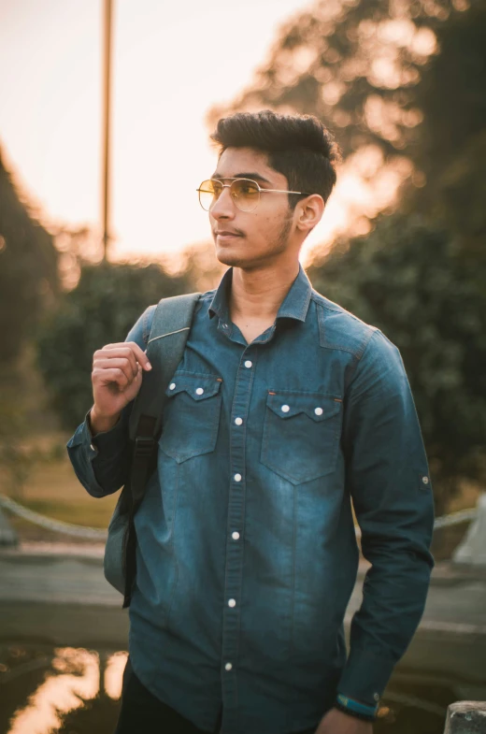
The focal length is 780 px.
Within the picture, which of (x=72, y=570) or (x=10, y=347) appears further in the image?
(x=10, y=347)

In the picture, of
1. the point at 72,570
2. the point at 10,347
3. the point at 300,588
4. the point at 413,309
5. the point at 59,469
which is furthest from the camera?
the point at 10,347

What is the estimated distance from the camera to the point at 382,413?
2021 mm

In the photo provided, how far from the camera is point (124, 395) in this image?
6.88 feet

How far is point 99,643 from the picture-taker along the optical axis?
5164 millimetres

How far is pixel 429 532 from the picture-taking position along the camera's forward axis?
2008 millimetres

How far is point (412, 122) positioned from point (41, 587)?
19599 mm

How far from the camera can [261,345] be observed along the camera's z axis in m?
2.12

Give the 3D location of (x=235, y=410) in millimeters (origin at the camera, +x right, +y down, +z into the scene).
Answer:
(-19, 116, 2049)

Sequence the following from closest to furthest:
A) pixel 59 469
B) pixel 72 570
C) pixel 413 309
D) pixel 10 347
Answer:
pixel 72 570, pixel 413 309, pixel 59 469, pixel 10 347

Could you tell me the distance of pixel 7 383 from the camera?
31297 millimetres

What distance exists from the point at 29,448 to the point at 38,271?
2574 cm

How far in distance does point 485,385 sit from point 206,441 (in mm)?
6529

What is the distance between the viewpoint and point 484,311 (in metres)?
8.06

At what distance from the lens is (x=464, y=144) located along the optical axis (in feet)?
53.0

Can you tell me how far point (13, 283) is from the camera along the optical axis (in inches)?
1328

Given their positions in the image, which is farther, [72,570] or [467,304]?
[467,304]

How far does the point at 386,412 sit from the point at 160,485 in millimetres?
638

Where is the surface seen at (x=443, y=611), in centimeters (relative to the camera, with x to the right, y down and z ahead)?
(150, 183, 579)

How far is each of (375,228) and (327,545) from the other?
6.73 m

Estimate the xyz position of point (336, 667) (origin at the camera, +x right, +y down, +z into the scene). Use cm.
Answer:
(25, 78, 203)

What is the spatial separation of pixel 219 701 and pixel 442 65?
55.5 feet

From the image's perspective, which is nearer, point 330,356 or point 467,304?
point 330,356
